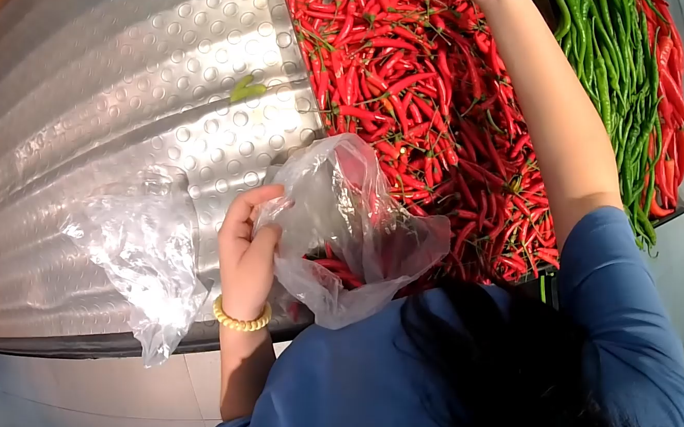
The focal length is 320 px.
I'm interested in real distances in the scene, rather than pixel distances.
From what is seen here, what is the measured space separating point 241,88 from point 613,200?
1.518ft

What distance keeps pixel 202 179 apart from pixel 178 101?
0.12 meters

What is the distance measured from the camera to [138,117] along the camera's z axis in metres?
0.40

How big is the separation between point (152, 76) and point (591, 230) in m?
0.57

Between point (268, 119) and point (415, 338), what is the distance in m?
0.34

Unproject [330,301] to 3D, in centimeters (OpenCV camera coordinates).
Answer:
(-1.1, 7.9, 27.8)

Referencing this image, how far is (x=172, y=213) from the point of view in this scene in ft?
1.36

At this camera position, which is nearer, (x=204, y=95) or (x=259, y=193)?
(x=259, y=193)

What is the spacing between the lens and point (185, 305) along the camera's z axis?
0.43 meters

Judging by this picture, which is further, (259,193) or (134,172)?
(134,172)

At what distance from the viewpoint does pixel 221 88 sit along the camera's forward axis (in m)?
0.41

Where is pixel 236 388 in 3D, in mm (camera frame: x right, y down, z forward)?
(-124, 200, 312)

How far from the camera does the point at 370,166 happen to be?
340 mm

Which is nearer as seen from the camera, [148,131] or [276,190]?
[276,190]

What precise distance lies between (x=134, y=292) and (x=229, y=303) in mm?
302

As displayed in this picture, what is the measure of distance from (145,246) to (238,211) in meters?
0.24

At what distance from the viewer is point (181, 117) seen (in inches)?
15.87

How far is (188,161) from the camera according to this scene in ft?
1.40

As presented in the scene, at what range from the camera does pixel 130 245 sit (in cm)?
42.9

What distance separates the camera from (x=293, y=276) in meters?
0.28

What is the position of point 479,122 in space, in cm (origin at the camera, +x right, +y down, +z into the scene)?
(18.0, -12.2, 38.1)
